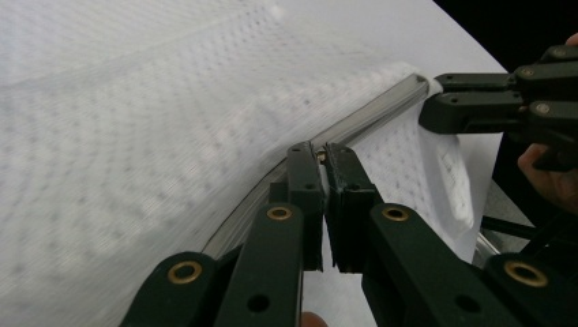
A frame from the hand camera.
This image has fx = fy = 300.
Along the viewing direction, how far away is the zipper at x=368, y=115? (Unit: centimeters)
13.5 cm.
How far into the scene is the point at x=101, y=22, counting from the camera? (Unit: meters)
Its depth is about 0.143 m.
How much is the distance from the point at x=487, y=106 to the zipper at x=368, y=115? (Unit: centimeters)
Estimated: 5.9 cm.
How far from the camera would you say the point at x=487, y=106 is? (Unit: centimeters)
Approximately 14.0 cm.
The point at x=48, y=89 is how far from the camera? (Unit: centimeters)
Around 12.2 cm.
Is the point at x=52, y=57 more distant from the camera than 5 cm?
yes
